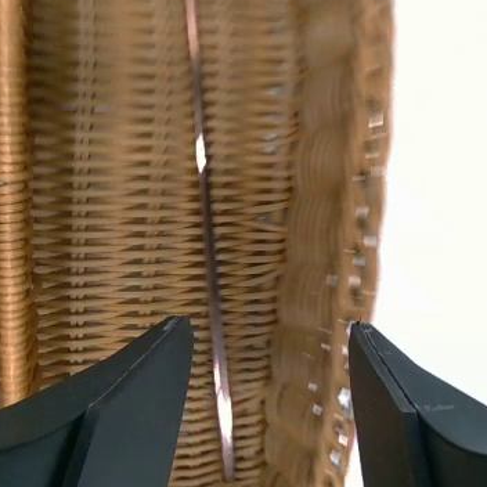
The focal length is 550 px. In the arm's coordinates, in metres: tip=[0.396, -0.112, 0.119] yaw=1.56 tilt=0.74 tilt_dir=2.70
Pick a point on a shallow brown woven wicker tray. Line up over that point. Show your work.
Shallow brown woven wicker tray: pixel (367, 141)
Spot straight below the gripper: (196, 260)
Offset right in the image: about 0.053 m
Offset up in the image: about 0.052 m
Image right, in the arm's axes = (cos(yaw), sin(yaw)) = (cos(1.56), sin(1.56)) = (0.011, 1.000)
Image up, in the arm's axes = (-sin(yaw), cos(yaw)) = (-1.000, 0.011)
Move = offset right * image right + offset up * image up = 0.053 * (0.011, 1.000) + 0.052 * (-1.000, 0.011) = (-0.051, 0.054) m
Goal = tip + move = (0.396, -0.112) + (-0.051, 0.054) = (0.345, -0.058) m
Distance to move = sqrt((-0.051)^2 + 0.054^2) = 0.074 m
Lined up before moving (within 0.02 m)? 0.074 >= 0.02, so no
